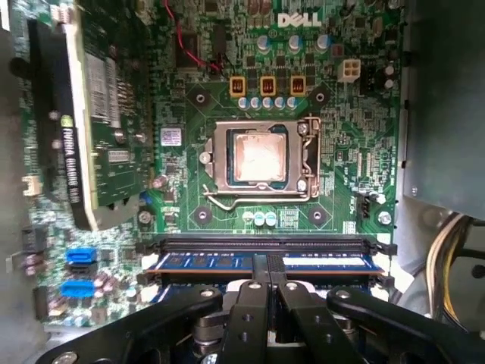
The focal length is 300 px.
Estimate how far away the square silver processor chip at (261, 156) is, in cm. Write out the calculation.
Real span ≈ 3.2 cm
Endpoints: (234, 156), (286, 156)
Span in the image = 286 - 234 = 52 px
Depth = focal length · real span / span in the image = 300 · 3.2 / 52 = 18.5 cm
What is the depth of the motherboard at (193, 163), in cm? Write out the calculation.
Real span ≈ 24.4 cm
Endpoints: (25, 163), (395, 163)
Span in the image = 395 - 25 = 370 px
Depth = focal length · real span / span in the image = 300 · 24.4 / 370 = 19.8 cm
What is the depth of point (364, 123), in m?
0.188
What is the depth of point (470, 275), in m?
0.205
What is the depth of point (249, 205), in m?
0.196
